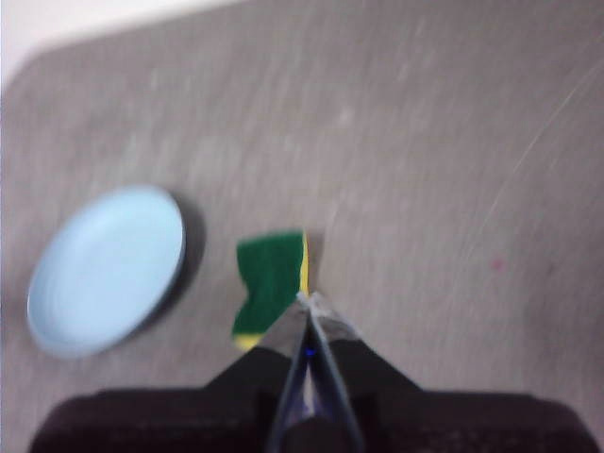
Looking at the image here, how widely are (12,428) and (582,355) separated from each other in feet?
1.711

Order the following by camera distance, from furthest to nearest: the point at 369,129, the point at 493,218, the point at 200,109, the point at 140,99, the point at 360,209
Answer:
1. the point at 140,99
2. the point at 200,109
3. the point at 369,129
4. the point at 360,209
5. the point at 493,218

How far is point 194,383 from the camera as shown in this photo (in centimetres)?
38.4

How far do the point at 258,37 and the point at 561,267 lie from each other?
20.08 inches

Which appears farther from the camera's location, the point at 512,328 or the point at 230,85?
the point at 230,85

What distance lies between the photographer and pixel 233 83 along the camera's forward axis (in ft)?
1.942

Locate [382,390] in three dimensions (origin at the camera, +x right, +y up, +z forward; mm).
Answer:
(14, -31, 79)

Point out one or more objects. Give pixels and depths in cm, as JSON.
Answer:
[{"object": "sponge", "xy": [272, 284], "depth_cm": 36.8}, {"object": "plate", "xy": [107, 270], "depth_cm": 48.6}]

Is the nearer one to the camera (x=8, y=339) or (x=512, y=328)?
(x=512, y=328)

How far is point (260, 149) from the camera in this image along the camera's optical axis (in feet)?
1.663

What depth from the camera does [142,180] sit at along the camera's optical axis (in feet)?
1.820

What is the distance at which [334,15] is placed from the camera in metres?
0.592

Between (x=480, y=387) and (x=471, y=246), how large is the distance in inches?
4.42

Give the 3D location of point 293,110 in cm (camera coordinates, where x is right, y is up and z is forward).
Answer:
(-2.0, 14.0, 52.1)

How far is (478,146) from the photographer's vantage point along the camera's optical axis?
1.327ft

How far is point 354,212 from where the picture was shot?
416 mm

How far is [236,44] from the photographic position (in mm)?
641

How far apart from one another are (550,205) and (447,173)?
0.090 m
